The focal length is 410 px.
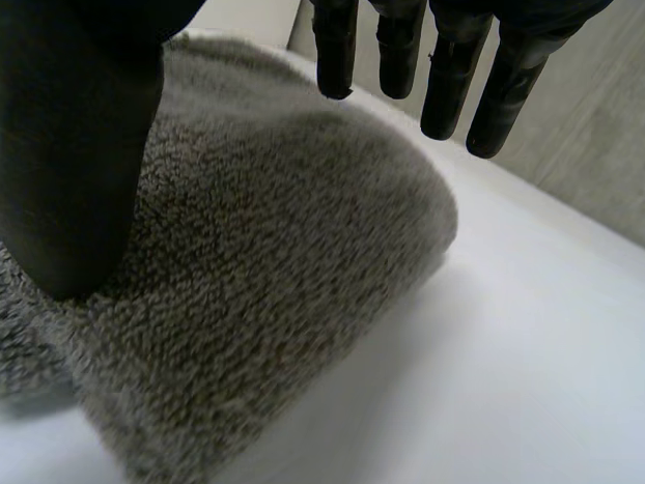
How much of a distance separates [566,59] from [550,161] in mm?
131

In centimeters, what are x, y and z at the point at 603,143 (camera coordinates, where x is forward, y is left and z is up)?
(52.0, -35.8, 12.6)

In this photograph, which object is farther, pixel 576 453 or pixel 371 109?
pixel 371 109

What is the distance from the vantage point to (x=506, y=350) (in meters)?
0.231

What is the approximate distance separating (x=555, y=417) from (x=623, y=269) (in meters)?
0.297

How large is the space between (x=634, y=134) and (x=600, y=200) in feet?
0.283

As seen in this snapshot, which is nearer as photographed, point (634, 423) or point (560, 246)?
point (634, 423)

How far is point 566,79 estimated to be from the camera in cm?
53.6

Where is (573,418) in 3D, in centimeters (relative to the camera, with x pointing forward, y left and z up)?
(20.2, -12.4, -8.7)

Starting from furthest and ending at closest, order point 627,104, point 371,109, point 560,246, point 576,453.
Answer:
point 371,109 → point 627,104 → point 560,246 → point 576,453

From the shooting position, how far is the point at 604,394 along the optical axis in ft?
0.742

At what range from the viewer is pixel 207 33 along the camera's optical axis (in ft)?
2.283

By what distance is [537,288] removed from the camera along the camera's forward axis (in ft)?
1.020

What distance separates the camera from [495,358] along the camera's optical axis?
8.77 inches

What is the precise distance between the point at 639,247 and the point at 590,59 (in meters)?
0.244

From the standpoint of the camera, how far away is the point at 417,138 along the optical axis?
60.4 centimetres

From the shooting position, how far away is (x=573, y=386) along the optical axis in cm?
22.3

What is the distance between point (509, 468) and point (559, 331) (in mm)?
133

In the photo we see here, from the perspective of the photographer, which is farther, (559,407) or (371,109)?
(371,109)

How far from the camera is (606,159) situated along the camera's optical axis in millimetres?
521

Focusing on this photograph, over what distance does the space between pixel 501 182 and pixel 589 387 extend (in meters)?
0.362

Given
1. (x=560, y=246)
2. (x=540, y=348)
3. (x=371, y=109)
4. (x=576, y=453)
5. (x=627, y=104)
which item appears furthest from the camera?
(x=371, y=109)

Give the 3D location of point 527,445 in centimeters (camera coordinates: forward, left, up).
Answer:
(17.9, -9.0, -8.9)
